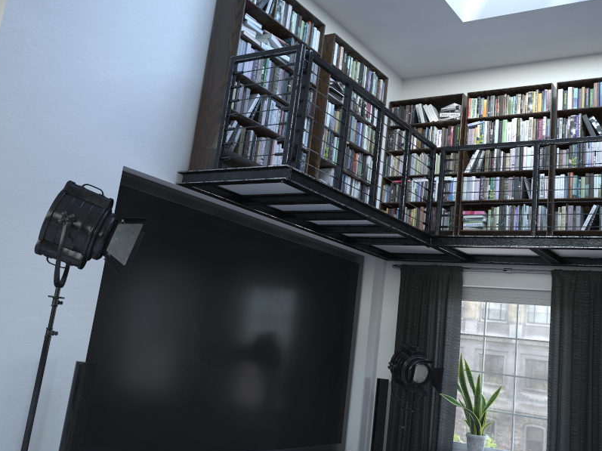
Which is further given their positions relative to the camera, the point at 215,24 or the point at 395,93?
the point at 395,93

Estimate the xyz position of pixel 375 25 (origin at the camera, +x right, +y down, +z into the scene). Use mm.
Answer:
(717, -1942, 6367)

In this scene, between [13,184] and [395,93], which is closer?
[13,184]

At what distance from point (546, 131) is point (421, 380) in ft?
8.53

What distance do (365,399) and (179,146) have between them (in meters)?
3.48

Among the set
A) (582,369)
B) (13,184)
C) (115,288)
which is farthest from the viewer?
(582,369)

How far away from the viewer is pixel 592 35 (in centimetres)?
602

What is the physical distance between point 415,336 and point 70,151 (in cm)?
405

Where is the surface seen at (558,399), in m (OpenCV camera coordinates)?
(2.24, 1.51, 5.85)

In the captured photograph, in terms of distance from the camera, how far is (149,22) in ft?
14.7

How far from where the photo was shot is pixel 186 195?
4.93 m

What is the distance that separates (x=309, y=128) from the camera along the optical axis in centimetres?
551

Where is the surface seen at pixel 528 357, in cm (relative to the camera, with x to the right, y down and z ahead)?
(214, 124, 631)

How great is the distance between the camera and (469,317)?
6711 mm

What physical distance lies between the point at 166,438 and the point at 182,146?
79.9 inches

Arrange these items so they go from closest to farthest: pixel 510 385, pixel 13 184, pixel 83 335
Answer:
pixel 13 184
pixel 83 335
pixel 510 385

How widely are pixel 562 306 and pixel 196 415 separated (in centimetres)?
331

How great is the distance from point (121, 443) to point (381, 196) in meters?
3.72

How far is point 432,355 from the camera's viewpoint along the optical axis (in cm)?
657

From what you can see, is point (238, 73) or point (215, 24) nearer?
point (238, 73)

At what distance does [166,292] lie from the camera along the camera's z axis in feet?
15.7

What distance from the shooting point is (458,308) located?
21.5 ft

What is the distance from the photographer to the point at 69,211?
3170mm
